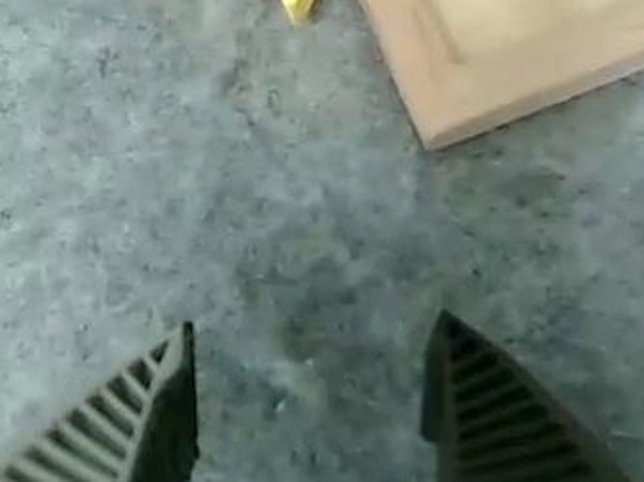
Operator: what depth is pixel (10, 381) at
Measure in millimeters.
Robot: 159
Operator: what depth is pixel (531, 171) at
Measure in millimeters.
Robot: 146
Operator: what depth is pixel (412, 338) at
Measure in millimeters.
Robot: 147
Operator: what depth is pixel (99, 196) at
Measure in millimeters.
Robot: 159
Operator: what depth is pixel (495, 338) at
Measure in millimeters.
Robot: 145
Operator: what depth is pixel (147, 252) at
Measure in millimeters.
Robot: 157
